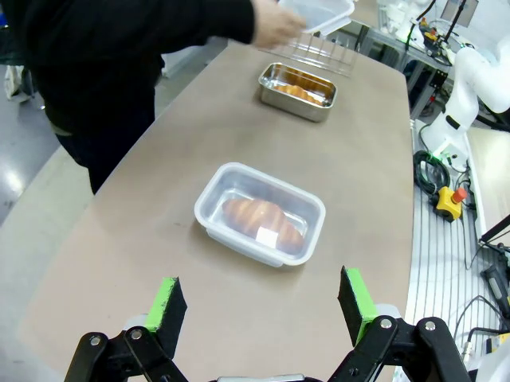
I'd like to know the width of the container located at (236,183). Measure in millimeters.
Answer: I'd say 137 millimeters.
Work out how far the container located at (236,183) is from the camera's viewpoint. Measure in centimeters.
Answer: 50.8 centimeters or so.
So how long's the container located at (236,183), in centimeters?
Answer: It's about 20.0 centimeters long.
